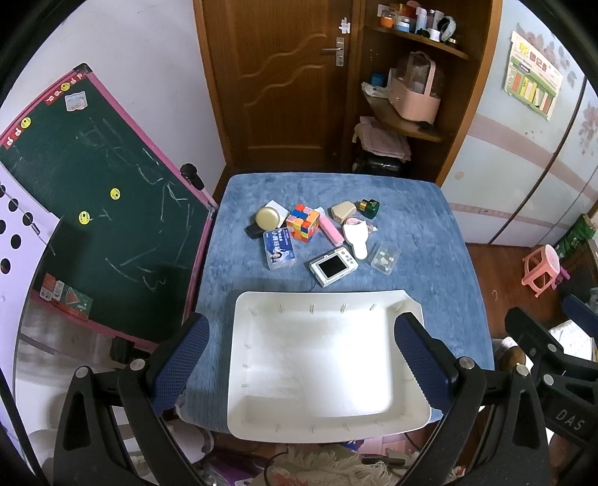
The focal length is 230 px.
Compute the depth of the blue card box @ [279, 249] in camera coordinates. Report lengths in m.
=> 0.467m
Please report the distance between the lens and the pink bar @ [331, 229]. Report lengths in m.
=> 0.507m
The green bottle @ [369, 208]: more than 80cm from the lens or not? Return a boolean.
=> false
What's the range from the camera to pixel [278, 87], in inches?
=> 43.4in
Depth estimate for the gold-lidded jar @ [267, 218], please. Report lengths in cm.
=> 48.5cm
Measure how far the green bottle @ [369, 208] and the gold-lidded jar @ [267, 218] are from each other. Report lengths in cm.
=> 24.1cm
